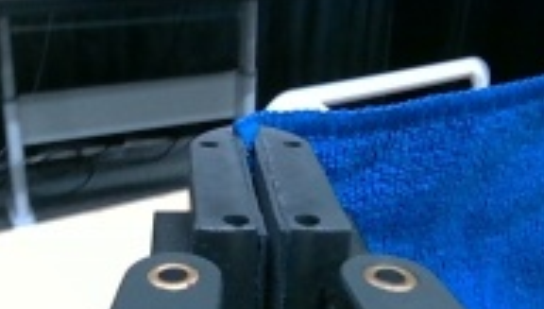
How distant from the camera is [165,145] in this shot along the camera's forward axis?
2.317 m

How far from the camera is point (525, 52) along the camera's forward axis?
5.295ft

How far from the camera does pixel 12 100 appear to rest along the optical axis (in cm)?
157.4

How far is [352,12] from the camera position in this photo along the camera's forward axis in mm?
2557

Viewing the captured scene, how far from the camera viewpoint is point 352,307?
0.071 m

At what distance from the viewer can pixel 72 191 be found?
6.330 feet

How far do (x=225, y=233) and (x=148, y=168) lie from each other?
209.9 centimetres

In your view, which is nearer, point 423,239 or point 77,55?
point 423,239

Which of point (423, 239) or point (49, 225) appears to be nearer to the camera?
point (423, 239)

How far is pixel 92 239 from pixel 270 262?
0.470 m

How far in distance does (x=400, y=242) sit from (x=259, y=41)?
226.8 cm

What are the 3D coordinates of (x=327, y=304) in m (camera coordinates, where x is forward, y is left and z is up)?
(0.078, -0.007, -0.019)

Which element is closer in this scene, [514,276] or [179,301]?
[179,301]

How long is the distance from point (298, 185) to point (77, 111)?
1753 millimetres

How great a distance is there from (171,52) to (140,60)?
12.0 centimetres

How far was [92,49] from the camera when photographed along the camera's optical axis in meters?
2.046

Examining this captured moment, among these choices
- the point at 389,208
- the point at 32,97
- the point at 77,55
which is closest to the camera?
the point at 389,208

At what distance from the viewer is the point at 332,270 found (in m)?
0.081

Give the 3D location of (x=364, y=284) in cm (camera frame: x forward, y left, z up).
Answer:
(7.3, -1.0, -1.5)

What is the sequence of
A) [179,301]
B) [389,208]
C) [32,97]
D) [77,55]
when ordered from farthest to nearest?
[77,55] > [32,97] > [389,208] > [179,301]

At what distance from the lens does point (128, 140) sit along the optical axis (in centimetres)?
229.2

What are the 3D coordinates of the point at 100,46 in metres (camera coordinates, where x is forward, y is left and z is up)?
(2.059, 0.593, 0.371)
